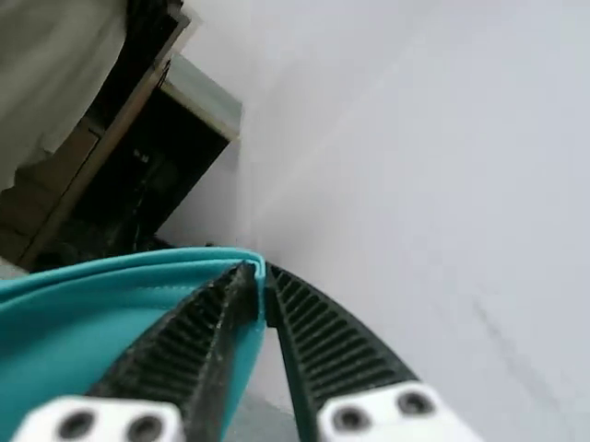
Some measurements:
**Question:** how far is pixel (563,174) from pixel (336,360) in real life
(Unit: cm) Leave out the unit.
**Answer:** 52.6

**Question:** For the log: distance between pixel (503,354) and pixel (454,110) (cm)? Leave out the unit.
**Answer:** 41.7

**Question:** distance camera pixel (454,110)
(Unit: cm) Leave out the unit.
**Answer:** 72.1

